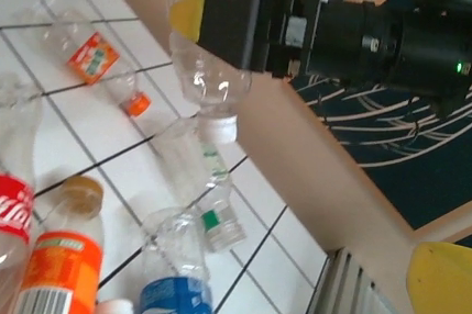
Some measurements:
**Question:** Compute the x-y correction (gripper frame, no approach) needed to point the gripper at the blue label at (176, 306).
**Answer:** 0.012m to the left / 0.234m down

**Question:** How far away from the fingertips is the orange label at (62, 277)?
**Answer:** Around 0.242m

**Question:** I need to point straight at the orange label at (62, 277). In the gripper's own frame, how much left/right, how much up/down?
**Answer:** 0.090m to the left / 0.170m down

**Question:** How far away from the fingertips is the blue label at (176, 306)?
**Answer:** Around 0.292m

